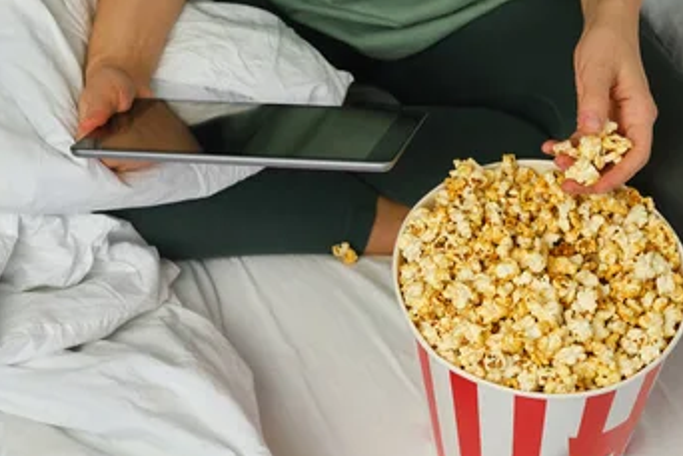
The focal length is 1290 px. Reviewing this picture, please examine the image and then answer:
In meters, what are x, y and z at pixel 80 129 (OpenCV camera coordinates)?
(-0.19, -0.07, 0.92)

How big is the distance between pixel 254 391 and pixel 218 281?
0.12 metres

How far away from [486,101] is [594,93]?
0.76 ft

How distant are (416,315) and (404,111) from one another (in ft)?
0.53

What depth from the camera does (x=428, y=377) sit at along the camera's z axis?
874 mm

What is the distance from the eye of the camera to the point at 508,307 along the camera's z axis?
2.63 ft

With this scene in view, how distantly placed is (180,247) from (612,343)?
1.31 ft

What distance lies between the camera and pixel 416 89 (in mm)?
1129

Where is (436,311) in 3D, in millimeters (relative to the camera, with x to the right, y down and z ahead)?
(60, 53, 821)

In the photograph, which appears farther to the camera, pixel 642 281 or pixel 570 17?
pixel 570 17

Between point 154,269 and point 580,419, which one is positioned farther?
point 154,269

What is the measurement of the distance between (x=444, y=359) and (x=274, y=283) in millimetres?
295

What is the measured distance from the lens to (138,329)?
973 millimetres

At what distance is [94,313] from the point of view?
3.07ft

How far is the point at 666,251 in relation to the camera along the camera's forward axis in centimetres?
84

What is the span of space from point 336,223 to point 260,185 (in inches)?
2.8

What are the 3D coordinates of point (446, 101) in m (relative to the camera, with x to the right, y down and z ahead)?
(0.09, -0.11, 1.12)

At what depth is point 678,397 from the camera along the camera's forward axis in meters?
0.99

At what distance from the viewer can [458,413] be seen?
857mm

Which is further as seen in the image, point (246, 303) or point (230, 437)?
point (246, 303)

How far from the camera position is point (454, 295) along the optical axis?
81 cm
